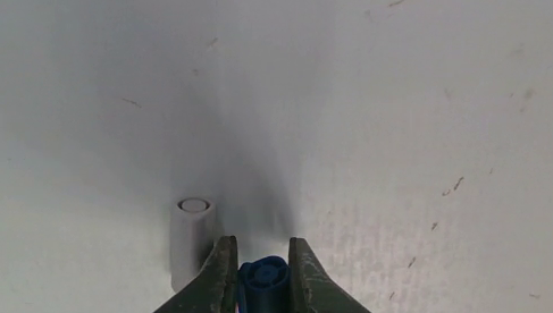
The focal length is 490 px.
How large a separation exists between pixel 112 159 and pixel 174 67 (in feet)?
0.101

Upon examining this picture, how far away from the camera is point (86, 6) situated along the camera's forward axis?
4.58 inches

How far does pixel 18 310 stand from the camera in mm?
148

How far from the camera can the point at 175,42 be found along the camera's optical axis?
123 millimetres

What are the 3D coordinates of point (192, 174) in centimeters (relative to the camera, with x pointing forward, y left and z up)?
(13.8, 2.4, -0.5)

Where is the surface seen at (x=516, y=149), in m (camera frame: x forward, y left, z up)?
(0.153, -0.075, 0.002)

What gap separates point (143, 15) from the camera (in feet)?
0.391

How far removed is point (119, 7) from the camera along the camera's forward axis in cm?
11.8

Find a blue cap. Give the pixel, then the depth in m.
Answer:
[265,310], 0.127 m

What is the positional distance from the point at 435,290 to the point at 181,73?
0.117 meters

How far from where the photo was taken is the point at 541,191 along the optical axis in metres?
0.161

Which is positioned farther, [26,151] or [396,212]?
[396,212]

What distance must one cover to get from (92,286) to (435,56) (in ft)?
0.400

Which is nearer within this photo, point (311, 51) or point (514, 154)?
point (311, 51)

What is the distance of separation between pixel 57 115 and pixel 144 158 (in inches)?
0.97

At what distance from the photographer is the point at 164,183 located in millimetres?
138

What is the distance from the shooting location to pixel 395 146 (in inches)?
5.72
